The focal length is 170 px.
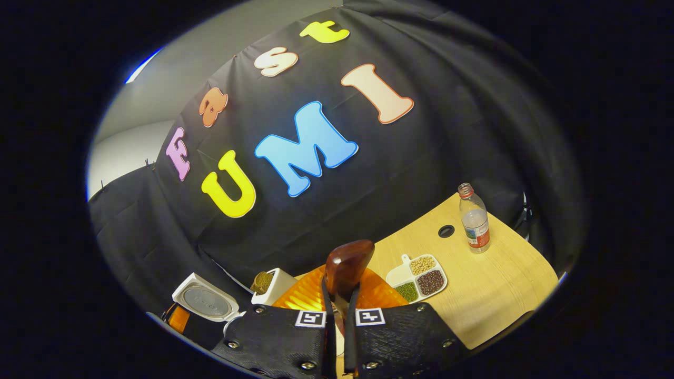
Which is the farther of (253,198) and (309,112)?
(253,198)

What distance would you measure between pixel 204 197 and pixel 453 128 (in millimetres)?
1224

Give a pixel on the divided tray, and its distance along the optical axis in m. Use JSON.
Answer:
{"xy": [417, 279], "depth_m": 0.350}

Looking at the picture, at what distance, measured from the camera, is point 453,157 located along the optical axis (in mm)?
529

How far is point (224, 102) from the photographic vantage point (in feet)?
1.90

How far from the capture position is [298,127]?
1.949 ft

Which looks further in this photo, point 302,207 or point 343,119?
point 302,207

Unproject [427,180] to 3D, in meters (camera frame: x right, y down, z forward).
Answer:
(0.346, -0.055, 0.581)

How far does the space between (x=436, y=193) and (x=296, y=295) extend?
2.170ft

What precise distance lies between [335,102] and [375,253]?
0.66 meters

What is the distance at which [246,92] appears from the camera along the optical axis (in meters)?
0.56

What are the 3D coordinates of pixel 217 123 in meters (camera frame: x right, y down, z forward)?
(-0.597, -0.389, 0.609)

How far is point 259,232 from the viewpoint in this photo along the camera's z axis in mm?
746

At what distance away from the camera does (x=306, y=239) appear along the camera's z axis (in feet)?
2.42

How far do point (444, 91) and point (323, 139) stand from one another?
52.6cm

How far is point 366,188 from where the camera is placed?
63.2cm

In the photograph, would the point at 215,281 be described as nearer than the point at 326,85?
No

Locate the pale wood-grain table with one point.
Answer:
[501, 295]

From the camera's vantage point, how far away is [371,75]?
0.48 m
